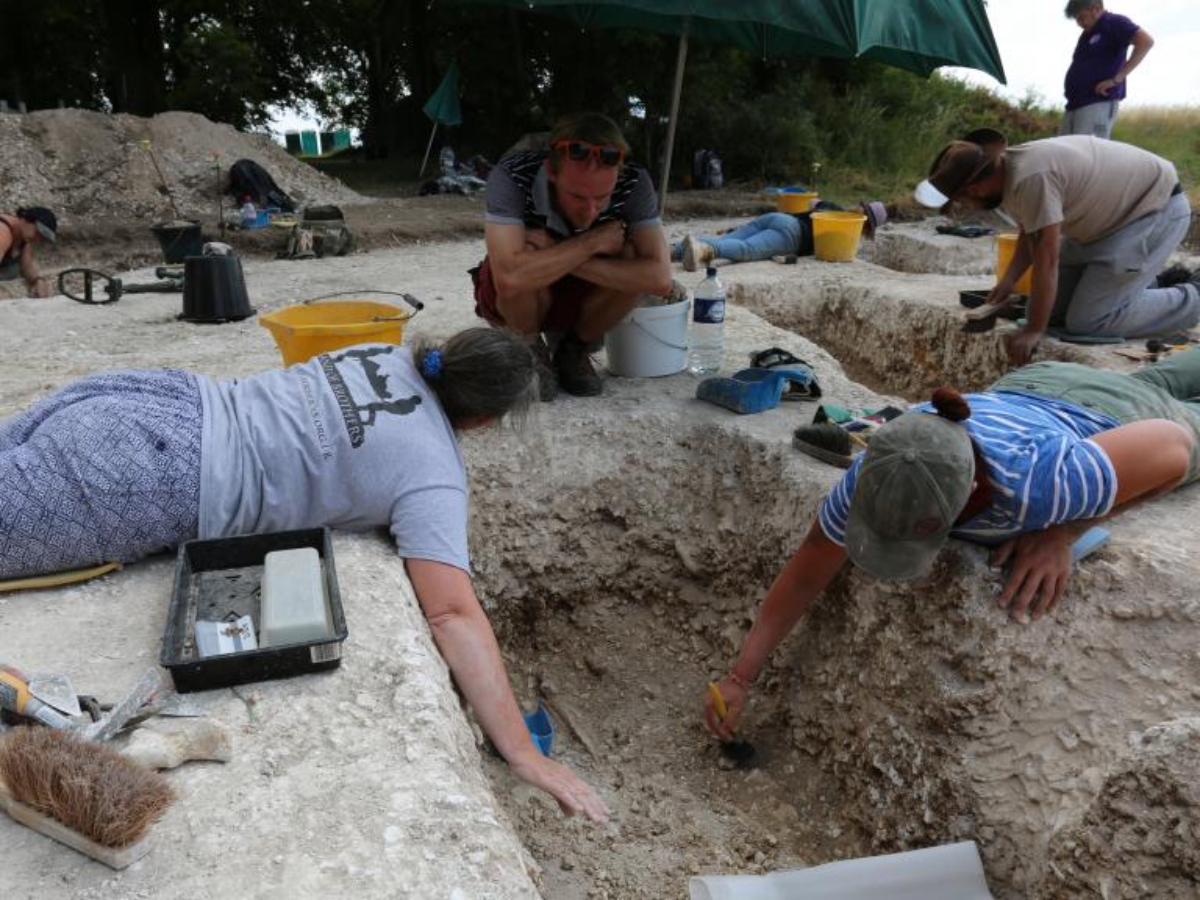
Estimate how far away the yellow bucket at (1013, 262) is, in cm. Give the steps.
Edge pixels: (1007, 234), (1001, 301)
Physical span ≈ 44.2 cm
Span in the image = √((1007 - 1001)² + (301 - 234)²) = 67 px
Focal length ≈ 850 px
Depth = focal length · physical span / span in the image = 850 · 44.2 / 67 = 560.7 cm
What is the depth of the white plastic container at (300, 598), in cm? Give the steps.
Edge pixels: (296, 548), (296, 644)
Physical span ≈ 20.2 cm
Span in the image = 644 - 548 = 96 px
Depth = focal length · physical span / span in the image = 850 · 20.2 / 96 = 178.9 cm
